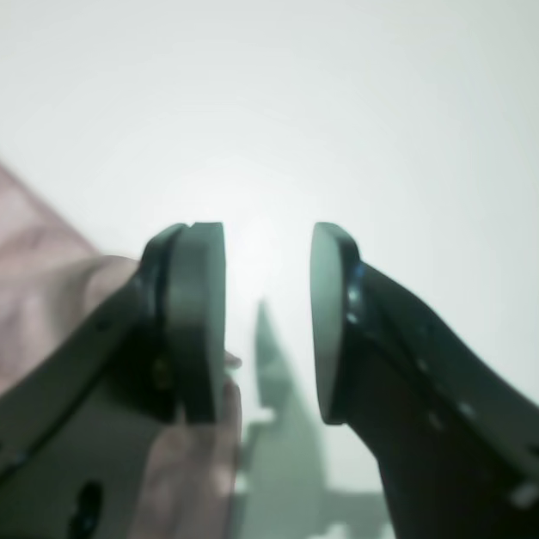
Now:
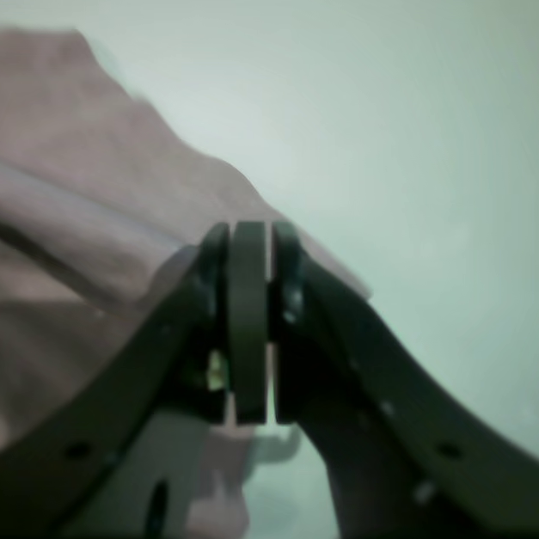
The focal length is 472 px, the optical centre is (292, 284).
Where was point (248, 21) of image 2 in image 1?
[149, 71]
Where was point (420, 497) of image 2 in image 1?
on the gripper
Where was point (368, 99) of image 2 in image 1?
[299, 116]
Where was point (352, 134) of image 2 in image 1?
[287, 158]
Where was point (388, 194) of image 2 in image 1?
[345, 214]
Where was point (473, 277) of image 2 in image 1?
[476, 289]
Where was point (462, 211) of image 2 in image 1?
[445, 214]
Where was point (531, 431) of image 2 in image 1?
out of view
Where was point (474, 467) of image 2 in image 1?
on the gripper
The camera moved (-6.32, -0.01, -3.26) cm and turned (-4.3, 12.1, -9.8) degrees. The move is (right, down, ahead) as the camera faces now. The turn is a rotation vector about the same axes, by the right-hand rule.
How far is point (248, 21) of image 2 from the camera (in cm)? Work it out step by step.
In image 1: (149, 71)
Lens distortion: small
Without the rotation = (149, 71) rotated by (4.3, -12.1, 9.8) degrees = (71, -28)
Parallax in x = 71 - 248 = -177 px
Pixels from centre = 71 - 292 = -221 px
Depth = (focal length * move right - pixels from centre * move ahead) / parallax = (472 * (-6.32) - (-221) * (-3.26)) / (-177) = (-2983.04 - 720.46) / (-177) = -3703.5 / (-177) = 20.9 cm
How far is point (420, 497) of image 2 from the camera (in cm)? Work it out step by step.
In image 1: it moves with the camera, so can't triangulate
Depth by eye: about 5.5 cm
